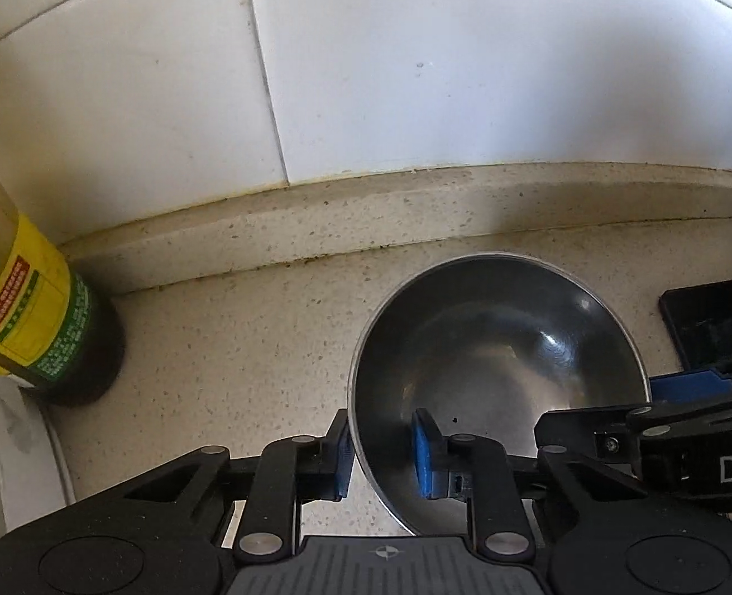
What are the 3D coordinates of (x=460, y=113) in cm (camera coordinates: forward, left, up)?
(17.3, -4.2, 8.4)

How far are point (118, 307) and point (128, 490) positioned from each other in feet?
0.58

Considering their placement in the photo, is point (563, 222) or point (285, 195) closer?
point (285, 195)

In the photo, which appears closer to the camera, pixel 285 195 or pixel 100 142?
pixel 100 142

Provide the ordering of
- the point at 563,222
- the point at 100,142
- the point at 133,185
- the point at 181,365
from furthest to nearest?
the point at 563,222 → the point at 181,365 → the point at 133,185 → the point at 100,142

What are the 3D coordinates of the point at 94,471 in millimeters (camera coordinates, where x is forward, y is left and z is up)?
(169, 142, -87)

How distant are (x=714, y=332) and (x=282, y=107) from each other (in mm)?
271

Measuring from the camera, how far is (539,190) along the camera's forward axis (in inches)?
8.08

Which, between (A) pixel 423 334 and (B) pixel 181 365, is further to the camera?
(B) pixel 181 365

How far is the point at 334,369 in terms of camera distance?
7.71 inches

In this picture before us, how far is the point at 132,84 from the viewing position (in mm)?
129

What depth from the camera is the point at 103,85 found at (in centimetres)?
12.5

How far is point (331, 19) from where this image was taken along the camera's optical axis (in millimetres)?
126

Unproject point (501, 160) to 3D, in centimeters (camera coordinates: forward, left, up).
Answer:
(20.2, -6.9, 7.2)

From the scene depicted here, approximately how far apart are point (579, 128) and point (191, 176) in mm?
193

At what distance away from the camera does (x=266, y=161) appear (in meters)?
0.18

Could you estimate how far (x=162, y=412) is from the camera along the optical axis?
18.6cm

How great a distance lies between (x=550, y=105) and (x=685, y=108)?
95 mm

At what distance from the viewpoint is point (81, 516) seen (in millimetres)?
56

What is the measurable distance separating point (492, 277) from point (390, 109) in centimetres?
8.4

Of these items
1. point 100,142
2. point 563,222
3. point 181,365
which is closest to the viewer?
point 100,142

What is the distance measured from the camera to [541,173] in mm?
203

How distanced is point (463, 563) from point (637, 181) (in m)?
0.24
